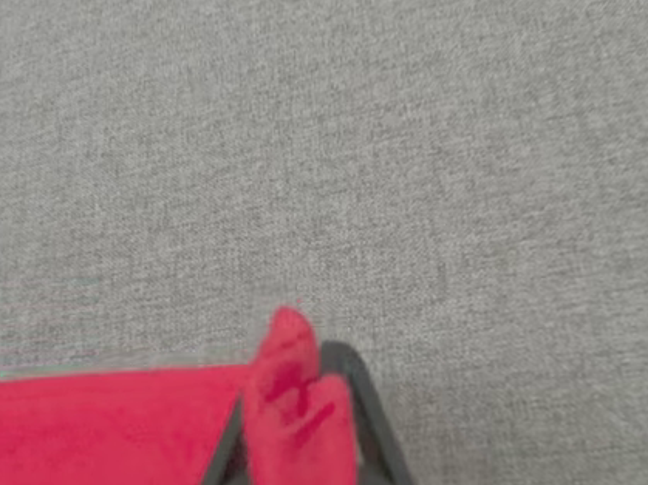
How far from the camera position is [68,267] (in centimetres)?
19.6

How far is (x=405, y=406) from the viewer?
152mm

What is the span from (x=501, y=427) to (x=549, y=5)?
102 mm

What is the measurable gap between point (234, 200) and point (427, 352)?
0.208 feet

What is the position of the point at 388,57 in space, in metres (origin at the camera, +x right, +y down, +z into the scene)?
(0.016, -0.045, 0.194)

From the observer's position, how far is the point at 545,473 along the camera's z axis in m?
0.140

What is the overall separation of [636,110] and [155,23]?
0.136 metres

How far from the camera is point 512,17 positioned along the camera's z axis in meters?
0.188

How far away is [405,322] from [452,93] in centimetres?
5.7

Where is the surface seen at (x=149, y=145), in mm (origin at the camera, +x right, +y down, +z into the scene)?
(-47, -26, 205)

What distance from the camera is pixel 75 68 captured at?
231 mm

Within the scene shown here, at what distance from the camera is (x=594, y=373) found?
145mm

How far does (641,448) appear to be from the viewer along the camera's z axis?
138 mm

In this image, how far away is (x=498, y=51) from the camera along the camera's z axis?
0.184 metres

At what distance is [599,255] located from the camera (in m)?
0.155

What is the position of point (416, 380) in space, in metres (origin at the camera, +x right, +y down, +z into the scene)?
(0.019, 0.028, 0.154)
